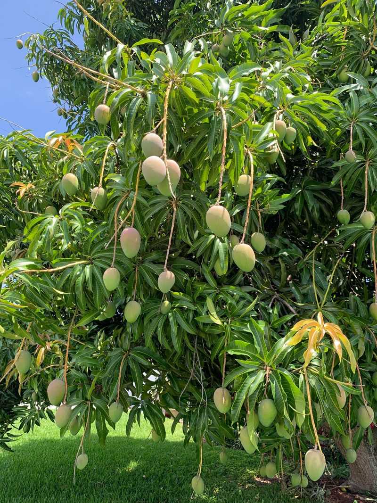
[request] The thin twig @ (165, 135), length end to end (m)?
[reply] 0.37
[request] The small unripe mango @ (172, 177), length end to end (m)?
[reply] 0.12
